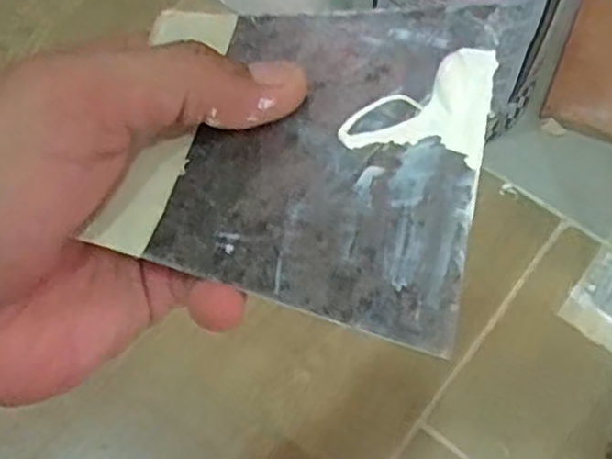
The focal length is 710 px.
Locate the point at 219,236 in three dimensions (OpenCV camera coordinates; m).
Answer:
(-0.021, 0.002, 0.176)

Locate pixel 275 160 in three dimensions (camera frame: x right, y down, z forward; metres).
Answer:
(-0.008, -0.018, 0.187)

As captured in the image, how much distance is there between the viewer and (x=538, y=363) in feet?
1.739

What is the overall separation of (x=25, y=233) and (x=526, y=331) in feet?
1.454

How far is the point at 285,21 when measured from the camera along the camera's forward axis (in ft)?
0.702

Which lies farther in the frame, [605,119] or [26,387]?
[605,119]

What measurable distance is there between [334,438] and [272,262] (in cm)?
37.5

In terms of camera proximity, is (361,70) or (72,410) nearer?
(361,70)

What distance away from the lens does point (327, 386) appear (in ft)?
1.743

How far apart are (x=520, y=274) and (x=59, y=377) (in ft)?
1.419

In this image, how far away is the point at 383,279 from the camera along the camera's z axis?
164 mm

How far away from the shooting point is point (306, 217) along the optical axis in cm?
17.6

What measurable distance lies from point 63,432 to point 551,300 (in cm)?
37.7

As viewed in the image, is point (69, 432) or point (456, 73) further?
point (69, 432)

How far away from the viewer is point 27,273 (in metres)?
0.176

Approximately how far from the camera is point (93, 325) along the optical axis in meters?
0.196

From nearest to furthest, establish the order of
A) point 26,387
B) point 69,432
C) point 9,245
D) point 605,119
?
1. point 9,245
2. point 26,387
3. point 69,432
4. point 605,119

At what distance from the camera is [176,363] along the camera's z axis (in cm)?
54.6

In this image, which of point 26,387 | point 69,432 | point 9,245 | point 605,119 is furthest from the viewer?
point 605,119

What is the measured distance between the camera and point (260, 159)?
188 mm

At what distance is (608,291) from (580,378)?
7.5 centimetres

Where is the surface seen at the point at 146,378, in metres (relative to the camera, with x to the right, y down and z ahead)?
(-0.121, 0.113, 0.542)

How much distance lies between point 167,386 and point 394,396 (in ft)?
0.556
